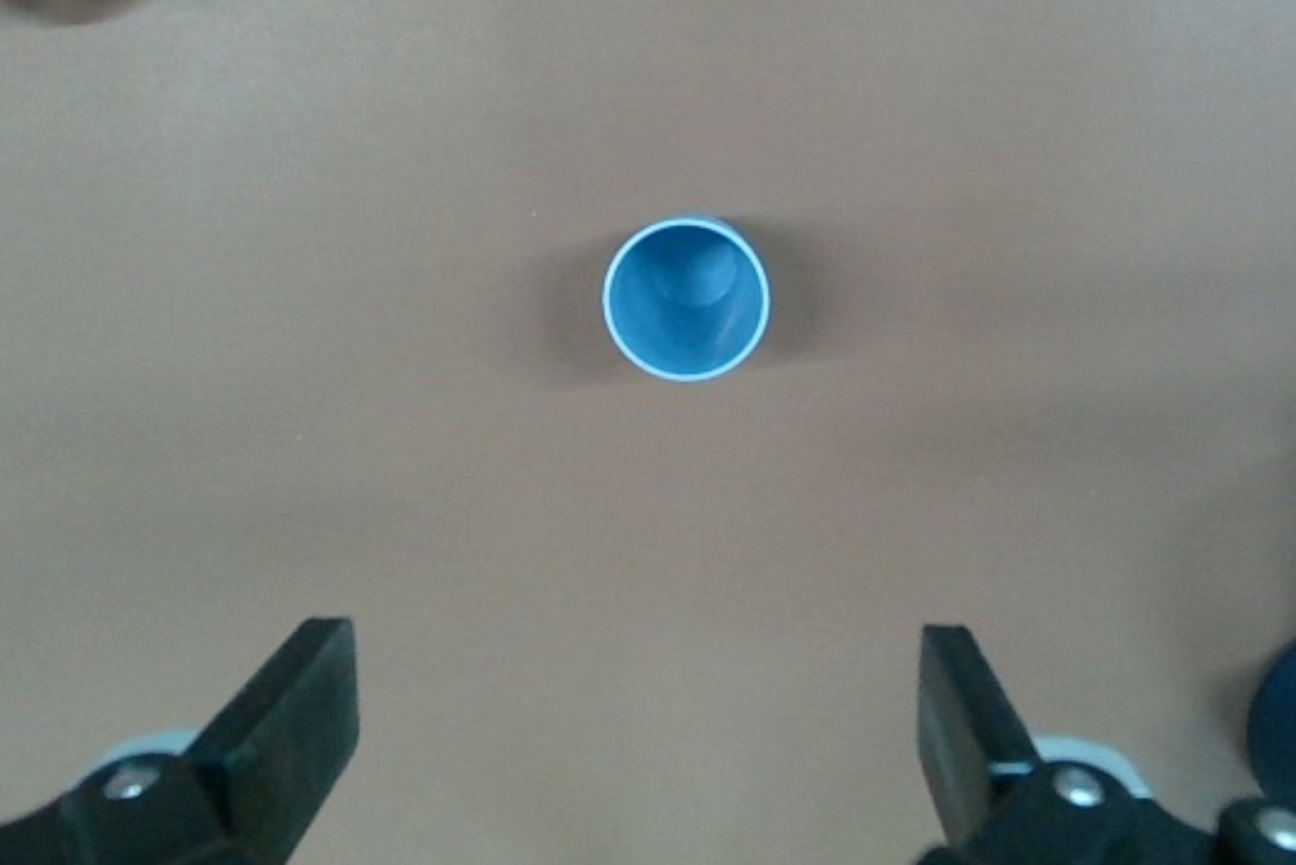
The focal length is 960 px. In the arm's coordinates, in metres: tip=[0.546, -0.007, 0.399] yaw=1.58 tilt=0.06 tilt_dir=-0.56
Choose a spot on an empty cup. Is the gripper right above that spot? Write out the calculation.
Empty cup: at (687, 298)
Where the gripper would land: (706, 288)
Error right in the picture ~ -0.011 m
Error up in the picture ~ -0.006 m
Picture right, in the arm's axes = (cos(yaw), sin(yaw)) = (cos(1.58), sin(1.58)) = (-0.009, 1.000)
Picture up, in the arm's axes = (-sin(yaw), cos(yaw)) = (-1.000, -0.009)
Move = error right * picture right + error up * picture up = -0.011 * (-0.009, 1.000) + (-0.006) * (-1.000, -0.009) = (0.006, -0.011) m
Goal = tip + move = (0.546, -0.007) + (0.006, -0.011) = (0.552, -0.018) m
Distance to move = sqrt(0.006**2 + (-0.011)**2) = 0.013 m
Lined up (within 0.02 m)? 0.013 < 0.02, so yes
